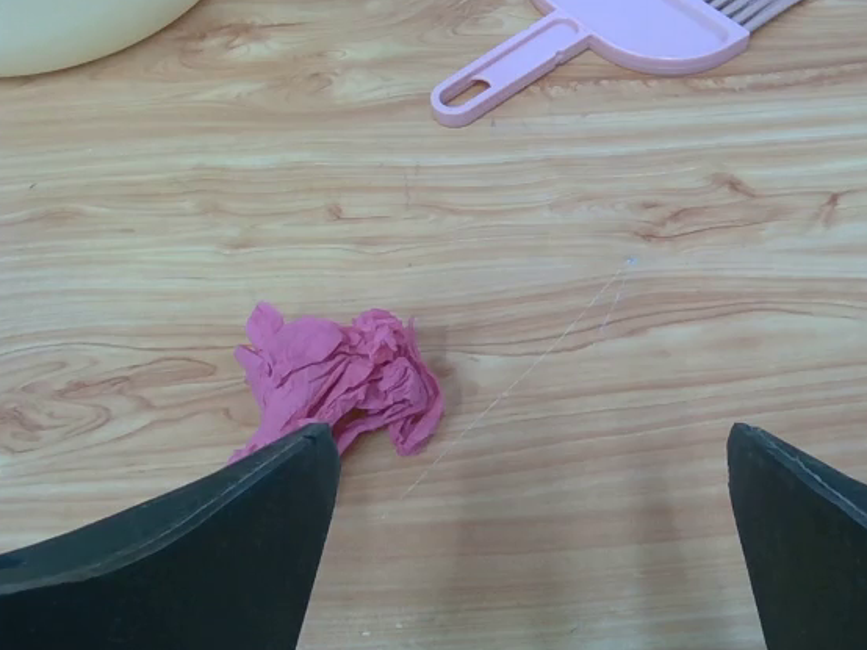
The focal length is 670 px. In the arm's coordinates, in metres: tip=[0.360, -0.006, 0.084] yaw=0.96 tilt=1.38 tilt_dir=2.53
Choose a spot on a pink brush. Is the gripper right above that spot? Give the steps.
Pink brush: pixel (628, 25)
Going straight down, the gripper lands at: (518, 527)
Error right in the image: about 0.048 m
Error up in the image: about 0.225 m
Image right, in the arm's axes = (cos(yaw), sin(yaw)) = (cos(0.96), sin(0.96)) = (0.574, 0.819)
Image up, in the arm's axes = (-sin(yaw), cos(yaw)) = (-0.819, 0.574)
Move = error right * image right + error up * image up = 0.048 * (0.574, 0.819) + 0.225 * (-0.819, 0.574) = (-0.157, 0.168) m
Goal = tip + move = (0.360, -0.006) + (-0.157, 0.168) = (0.203, 0.162) m
Length of the move = sqrt((-0.157)^2 + 0.168^2) = 0.230 m
Lined up (within 0.02 m)? 0.230 >= 0.02, so no
